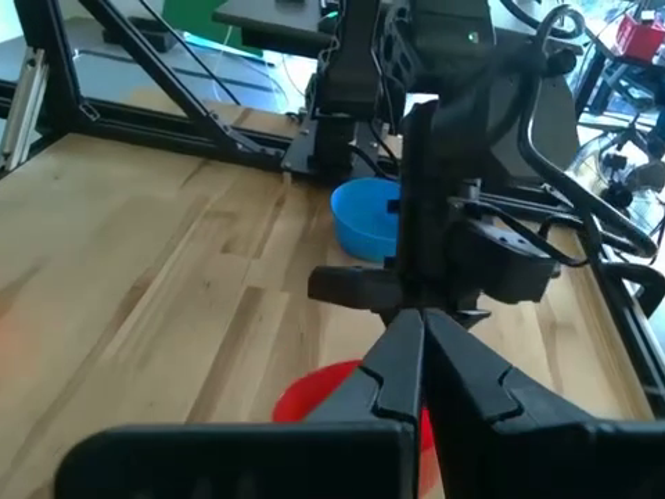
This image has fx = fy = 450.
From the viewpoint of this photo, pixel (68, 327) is 410 millimetres away.
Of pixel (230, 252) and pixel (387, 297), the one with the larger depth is pixel (230, 252).
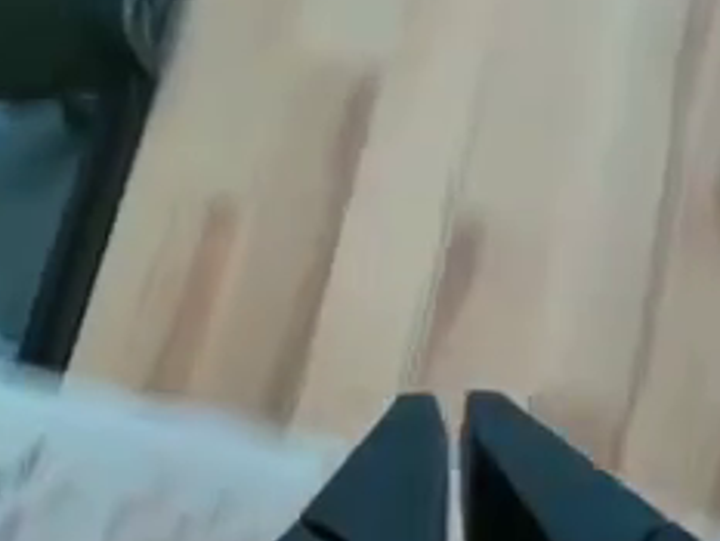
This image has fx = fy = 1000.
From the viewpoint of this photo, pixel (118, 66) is 419 millimetres away.
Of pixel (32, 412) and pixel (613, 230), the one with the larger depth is pixel (613, 230).
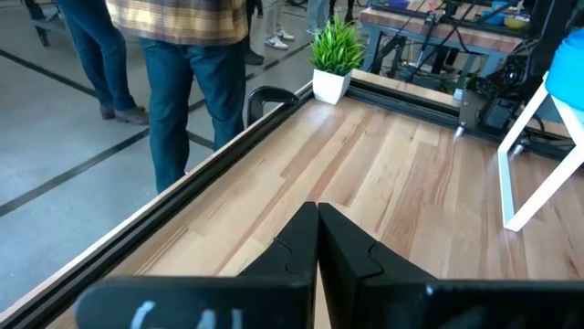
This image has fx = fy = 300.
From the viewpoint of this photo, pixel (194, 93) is 2538 millimetres away.
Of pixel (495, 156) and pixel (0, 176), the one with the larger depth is pixel (0, 176).
